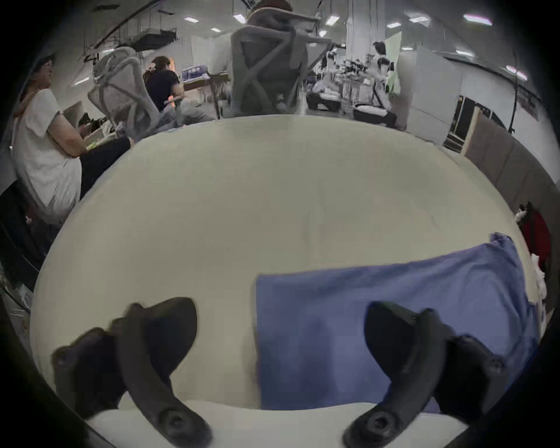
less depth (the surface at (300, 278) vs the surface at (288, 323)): the surface at (288, 323)
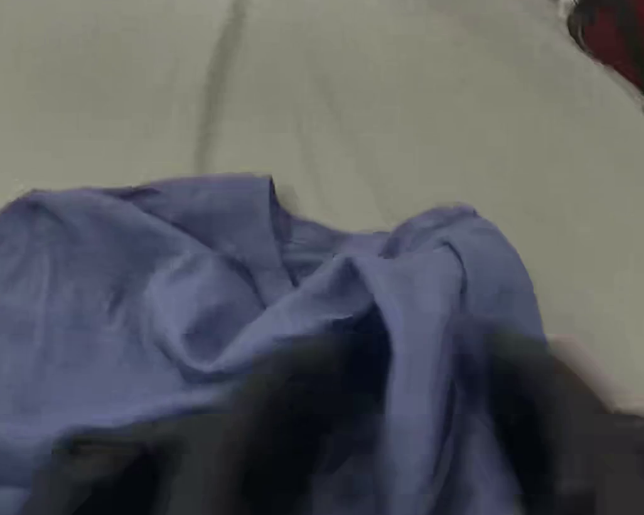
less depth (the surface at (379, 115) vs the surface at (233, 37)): the surface at (379, 115)
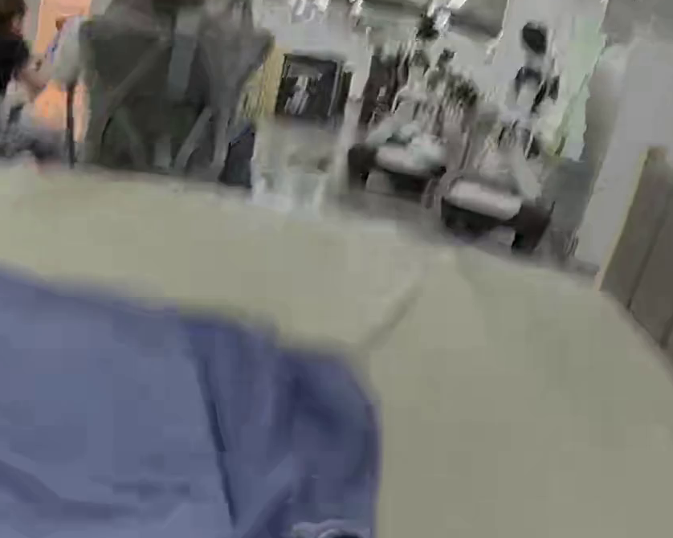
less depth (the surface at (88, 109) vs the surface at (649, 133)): the surface at (88, 109)
